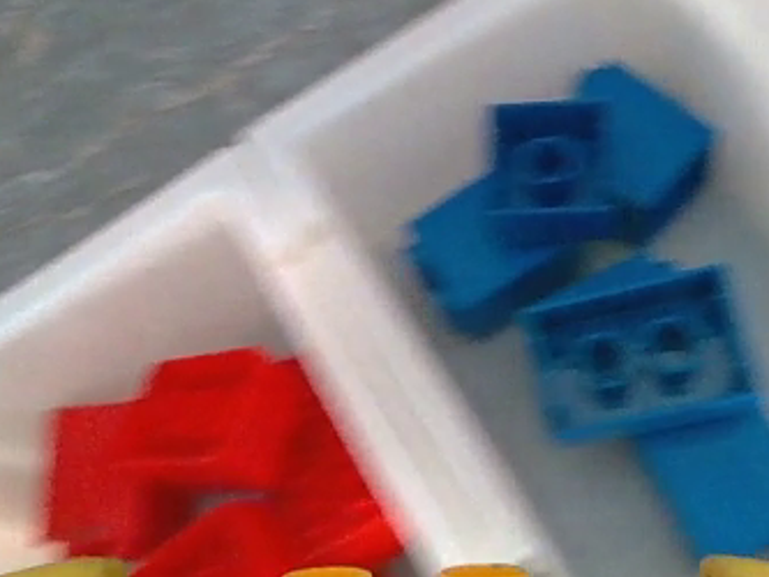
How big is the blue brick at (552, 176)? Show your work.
True size ≈ 3.6 cm
Edges: (547, 103), (557, 243)
Size in the image = √((557 - 547)² + (243 - 103)²) = 140 px
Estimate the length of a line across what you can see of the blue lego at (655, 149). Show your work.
True size ≈ 4.3 cm
Edges: (629, 69), (676, 212)
Size in the image = √((676 - 629)² + (212 - 69)²) = 151 px
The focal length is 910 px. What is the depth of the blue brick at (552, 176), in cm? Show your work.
Depth = focal length × true size / size in the image = 910 × 3.6 / 140 = 23.4 cm
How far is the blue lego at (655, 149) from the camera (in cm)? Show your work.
Depth = focal length × true size / size in the image = 910 × 4.3 / 151 = 25.9 cm
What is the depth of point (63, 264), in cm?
22.5
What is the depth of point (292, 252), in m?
0.21
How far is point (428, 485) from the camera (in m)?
0.18
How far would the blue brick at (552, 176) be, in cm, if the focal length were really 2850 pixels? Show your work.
Depth = focal length × true size / size in the image = 2850 × 3.6 / 140 = 73.3 cm
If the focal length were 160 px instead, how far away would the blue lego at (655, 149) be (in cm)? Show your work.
Depth = focal length × true size / size in the image = 160 × 4.3 / 151 = 4.6 cm
